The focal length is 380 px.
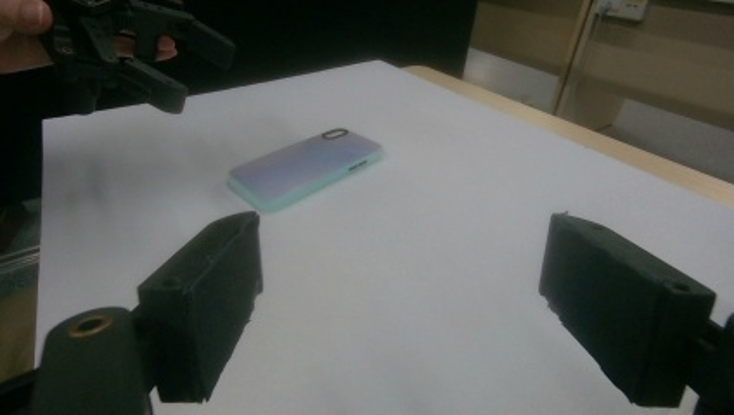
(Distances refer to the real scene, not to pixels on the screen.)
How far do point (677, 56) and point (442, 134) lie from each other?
4.514 ft

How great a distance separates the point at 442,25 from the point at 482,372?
145.1cm

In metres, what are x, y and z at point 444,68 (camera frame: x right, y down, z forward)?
(0.307, -0.561, 1.507)

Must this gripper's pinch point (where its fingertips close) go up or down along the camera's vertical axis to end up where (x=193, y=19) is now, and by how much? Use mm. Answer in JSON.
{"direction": "up", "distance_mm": 167}

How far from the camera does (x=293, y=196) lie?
0.335 m

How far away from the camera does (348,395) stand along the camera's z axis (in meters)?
0.192

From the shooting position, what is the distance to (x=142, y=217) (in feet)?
1.013

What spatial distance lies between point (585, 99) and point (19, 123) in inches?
78.76

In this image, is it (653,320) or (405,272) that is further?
(405,272)

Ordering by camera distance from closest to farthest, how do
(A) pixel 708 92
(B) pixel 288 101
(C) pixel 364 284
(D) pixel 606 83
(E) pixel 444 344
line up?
(E) pixel 444 344
(C) pixel 364 284
(B) pixel 288 101
(A) pixel 708 92
(D) pixel 606 83

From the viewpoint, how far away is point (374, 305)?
23.9 cm

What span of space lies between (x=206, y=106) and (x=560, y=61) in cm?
161.0

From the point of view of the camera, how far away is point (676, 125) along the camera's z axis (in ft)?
6.640

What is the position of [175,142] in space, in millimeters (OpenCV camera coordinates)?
(-211, -72, 412)

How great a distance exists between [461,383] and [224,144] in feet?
1.112

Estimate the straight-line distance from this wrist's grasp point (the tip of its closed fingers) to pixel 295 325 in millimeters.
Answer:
142

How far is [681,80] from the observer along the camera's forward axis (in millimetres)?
1312

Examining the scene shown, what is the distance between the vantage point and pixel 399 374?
0.201 metres

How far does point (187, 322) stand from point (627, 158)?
0.511 metres

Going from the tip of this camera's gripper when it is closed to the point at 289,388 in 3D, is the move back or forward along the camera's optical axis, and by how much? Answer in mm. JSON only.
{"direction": "forward", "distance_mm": 83}

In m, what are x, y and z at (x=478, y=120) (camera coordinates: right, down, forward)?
(0.139, -0.110, 0.471)

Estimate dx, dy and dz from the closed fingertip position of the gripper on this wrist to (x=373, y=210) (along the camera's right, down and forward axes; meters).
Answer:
(-0.004, -0.005, 0.209)

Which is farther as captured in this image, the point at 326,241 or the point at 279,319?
the point at 326,241

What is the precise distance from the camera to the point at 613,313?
0.077m

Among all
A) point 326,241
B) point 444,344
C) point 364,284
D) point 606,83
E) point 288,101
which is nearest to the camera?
point 444,344

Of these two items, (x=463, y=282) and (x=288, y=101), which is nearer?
(x=463, y=282)

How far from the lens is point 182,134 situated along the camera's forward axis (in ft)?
1.410
